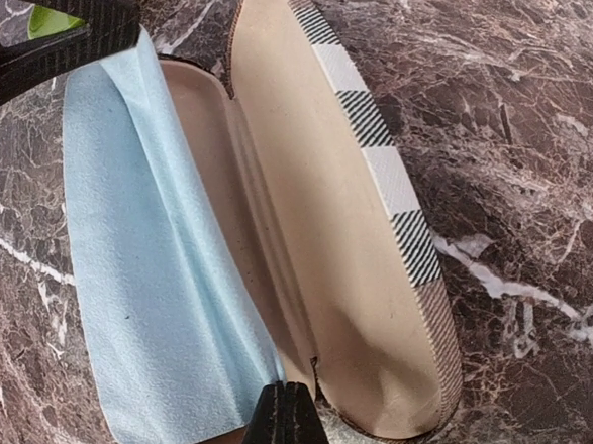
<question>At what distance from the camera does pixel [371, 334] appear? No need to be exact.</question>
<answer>9 cm</answer>
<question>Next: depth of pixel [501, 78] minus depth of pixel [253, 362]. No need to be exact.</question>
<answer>2 cm</answer>
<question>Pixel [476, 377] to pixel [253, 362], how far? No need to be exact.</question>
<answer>8 cm</answer>
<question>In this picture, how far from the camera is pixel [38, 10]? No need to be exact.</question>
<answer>21 cm</answer>
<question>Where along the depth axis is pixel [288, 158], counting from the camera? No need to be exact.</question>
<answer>11 cm</answer>
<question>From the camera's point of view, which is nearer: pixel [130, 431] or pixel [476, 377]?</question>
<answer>Pixel [130, 431]</answer>
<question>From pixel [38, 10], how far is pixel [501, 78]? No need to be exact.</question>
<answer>36 cm</answer>
